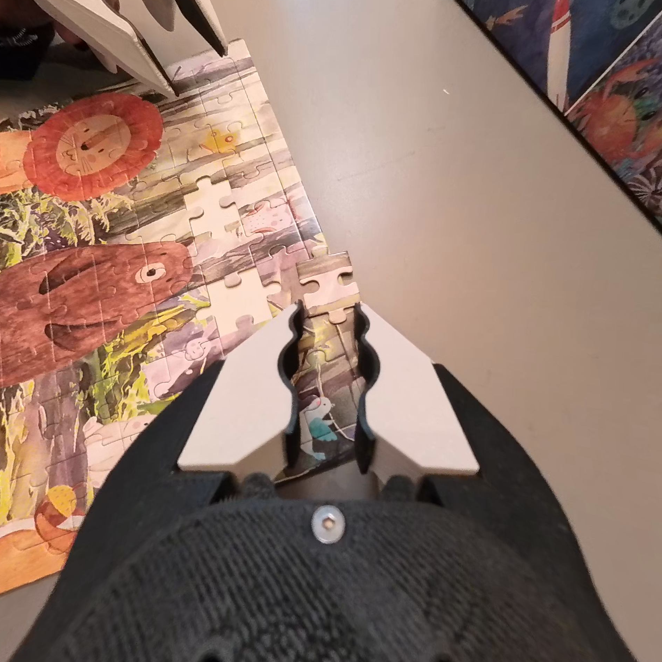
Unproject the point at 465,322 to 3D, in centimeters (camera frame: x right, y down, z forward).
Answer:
(7.2, -0.5, 15.1)

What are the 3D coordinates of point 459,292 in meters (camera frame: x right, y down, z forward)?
(0.071, -0.022, 0.155)

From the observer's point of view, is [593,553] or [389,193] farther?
[389,193]

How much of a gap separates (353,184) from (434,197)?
0.166ft

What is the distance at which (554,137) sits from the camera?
0.572ft

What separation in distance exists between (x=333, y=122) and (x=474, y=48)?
0.374 ft

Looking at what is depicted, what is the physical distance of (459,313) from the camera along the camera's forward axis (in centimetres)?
15.2

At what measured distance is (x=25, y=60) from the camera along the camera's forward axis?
0.711 ft

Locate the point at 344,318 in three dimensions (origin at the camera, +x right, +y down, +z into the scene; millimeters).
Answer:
(8, -7, 156)

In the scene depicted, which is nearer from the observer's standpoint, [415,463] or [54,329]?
[415,463]

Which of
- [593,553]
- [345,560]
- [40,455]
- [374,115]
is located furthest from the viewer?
[374,115]

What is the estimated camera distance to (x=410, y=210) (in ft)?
0.554

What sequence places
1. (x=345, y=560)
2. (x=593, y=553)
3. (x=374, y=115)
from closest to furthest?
1. (x=345, y=560)
2. (x=593, y=553)
3. (x=374, y=115)

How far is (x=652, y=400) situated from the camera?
0.136 meters

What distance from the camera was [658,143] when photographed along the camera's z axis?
0.475 feet

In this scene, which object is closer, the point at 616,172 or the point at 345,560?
the point at 345,560

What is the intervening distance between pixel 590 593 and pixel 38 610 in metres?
0.217

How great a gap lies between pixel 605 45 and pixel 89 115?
328 millimetres

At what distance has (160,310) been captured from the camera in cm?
16.3

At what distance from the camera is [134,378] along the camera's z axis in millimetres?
155

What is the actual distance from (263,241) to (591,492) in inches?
8.21

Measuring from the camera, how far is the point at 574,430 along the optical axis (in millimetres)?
135

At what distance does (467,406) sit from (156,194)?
0.215 meters
